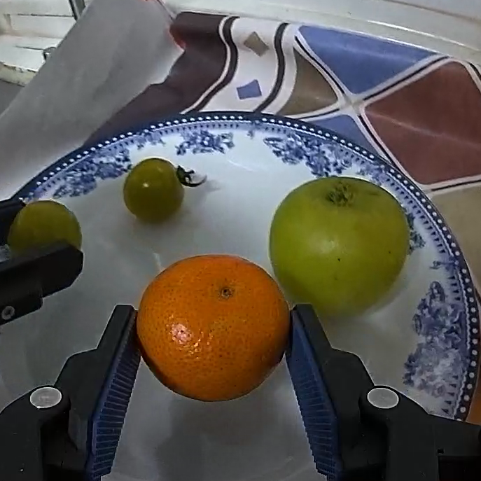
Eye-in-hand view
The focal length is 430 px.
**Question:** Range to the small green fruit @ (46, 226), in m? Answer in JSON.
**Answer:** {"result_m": 0.156}

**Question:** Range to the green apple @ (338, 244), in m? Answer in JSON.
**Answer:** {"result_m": 0.131}

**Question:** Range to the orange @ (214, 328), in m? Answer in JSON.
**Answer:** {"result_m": 0.099}

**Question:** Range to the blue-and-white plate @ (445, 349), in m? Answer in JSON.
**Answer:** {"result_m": 0.130}

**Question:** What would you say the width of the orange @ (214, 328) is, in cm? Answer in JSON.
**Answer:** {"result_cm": 3.9}

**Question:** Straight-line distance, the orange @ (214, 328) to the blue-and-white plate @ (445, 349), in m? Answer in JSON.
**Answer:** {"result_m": 0.090}

